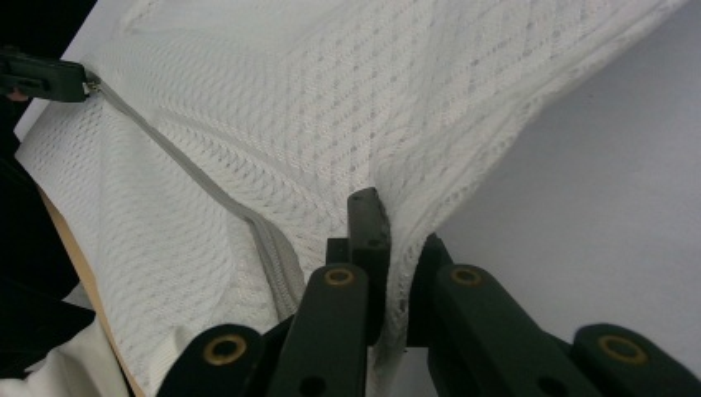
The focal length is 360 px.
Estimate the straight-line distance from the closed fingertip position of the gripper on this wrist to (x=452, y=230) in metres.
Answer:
0.03

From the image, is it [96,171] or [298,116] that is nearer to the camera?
[298,116]

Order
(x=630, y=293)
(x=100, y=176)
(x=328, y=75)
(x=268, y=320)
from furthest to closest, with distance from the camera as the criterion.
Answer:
(x=100, y=176), (x=328, y=75), (x=268, y=320), (x=630, y=293)

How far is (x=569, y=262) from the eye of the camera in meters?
0.11

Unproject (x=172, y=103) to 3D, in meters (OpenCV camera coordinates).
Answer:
(-0.112, -0.061, 0.227)

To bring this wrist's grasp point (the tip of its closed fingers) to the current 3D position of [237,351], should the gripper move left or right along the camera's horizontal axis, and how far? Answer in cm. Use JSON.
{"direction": "left", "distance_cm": 2.6}

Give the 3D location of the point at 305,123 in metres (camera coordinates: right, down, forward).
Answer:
(-0.021, -0.037, 0.174)

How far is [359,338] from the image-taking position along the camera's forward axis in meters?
0.06

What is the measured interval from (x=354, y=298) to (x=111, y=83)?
29.7 cm

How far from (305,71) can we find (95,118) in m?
0.19

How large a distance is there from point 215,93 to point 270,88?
4.0 cm

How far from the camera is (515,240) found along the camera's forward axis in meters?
0.12

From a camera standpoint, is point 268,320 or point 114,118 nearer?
point 268,320

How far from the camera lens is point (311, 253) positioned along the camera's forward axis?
0.482ft

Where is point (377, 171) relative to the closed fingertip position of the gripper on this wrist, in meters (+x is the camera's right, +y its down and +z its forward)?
(0.002, -0.019, 0.021)

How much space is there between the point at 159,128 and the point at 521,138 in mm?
213

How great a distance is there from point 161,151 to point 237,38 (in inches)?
3.36

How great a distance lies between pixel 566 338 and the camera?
105mm

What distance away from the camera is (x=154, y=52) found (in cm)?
25.6

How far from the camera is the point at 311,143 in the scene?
0.17 m

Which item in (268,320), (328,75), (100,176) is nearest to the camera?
(268,320)

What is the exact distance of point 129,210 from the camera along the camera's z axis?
206 millimetres

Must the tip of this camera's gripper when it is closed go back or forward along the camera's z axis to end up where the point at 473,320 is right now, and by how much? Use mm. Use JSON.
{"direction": "back", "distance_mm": 54}

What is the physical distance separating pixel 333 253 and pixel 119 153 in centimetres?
20.6

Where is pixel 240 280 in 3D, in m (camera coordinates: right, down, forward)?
(-0.048, 0.036, 0.158)

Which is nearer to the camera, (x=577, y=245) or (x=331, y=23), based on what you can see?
(x=577, y=245)

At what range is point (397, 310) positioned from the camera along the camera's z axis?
0.264 ft
